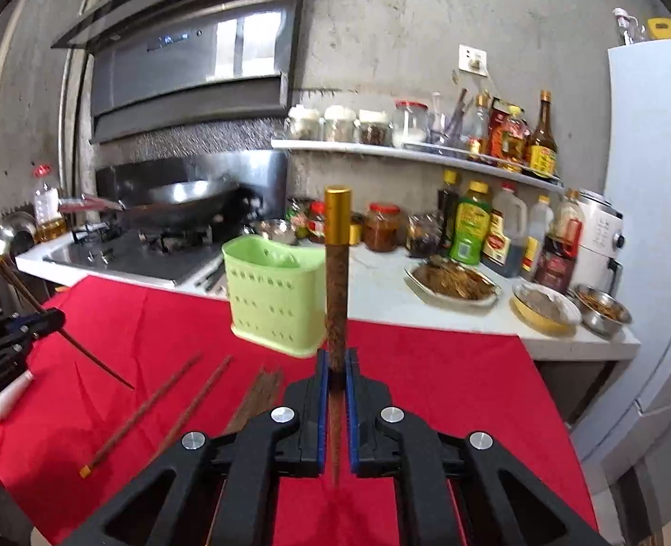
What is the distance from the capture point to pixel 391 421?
67 millimetres

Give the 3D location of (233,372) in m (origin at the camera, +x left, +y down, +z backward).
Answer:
(0.136, 0.131, -0.349)

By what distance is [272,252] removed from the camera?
1.424 feet

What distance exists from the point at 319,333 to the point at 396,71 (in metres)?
0.738

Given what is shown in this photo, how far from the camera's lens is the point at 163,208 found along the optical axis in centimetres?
56.6

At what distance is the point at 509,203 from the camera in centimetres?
70.1

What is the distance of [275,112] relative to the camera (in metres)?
0.728

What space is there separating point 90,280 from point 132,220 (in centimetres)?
18.8

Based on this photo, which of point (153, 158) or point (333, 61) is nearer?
point (333, 61)

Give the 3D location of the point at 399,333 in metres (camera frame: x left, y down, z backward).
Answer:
(-0.104, 0.098, -0.458)

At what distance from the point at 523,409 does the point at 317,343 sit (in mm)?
317

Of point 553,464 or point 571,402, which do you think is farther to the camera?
point 571,402

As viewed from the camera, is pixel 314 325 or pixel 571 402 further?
pixel 571 402

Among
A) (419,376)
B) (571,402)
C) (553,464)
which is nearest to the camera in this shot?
(553,464)

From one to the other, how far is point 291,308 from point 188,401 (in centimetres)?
17.9

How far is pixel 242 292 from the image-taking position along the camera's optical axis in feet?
1.264

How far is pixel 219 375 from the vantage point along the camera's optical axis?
1.117ft

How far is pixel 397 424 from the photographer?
66 millimetres

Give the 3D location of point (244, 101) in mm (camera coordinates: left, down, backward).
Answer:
(271, -515, -724)

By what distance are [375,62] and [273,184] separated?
48.9 centimetres

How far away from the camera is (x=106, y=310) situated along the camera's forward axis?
0.432 metres

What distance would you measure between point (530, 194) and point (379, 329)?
650 mm

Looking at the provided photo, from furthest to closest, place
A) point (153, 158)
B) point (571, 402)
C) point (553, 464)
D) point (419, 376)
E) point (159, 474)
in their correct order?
point (153, 158) > point (571, 402) > point (419, 376) > point (553, 464) > point (159, 474)
